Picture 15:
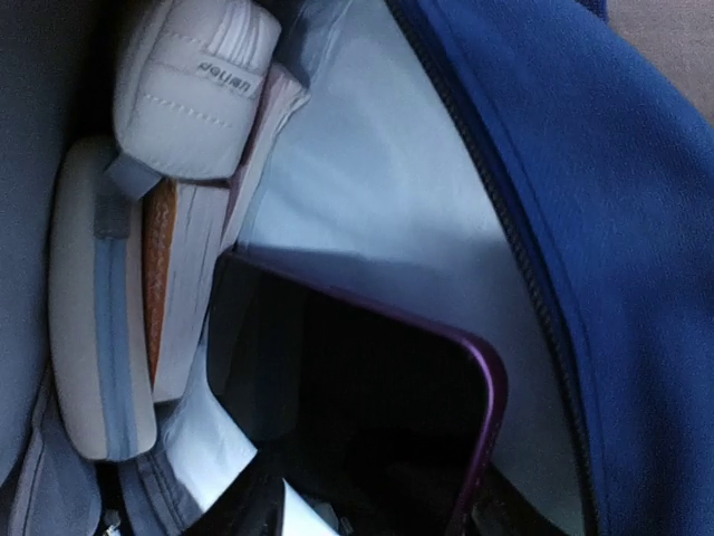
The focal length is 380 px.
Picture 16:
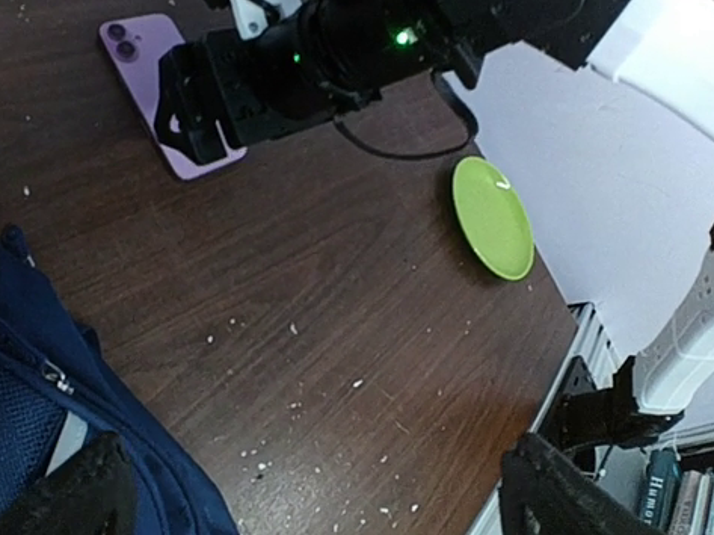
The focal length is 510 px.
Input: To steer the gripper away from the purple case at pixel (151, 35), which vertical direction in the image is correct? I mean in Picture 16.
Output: down
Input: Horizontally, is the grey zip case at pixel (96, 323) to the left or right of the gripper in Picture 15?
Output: left
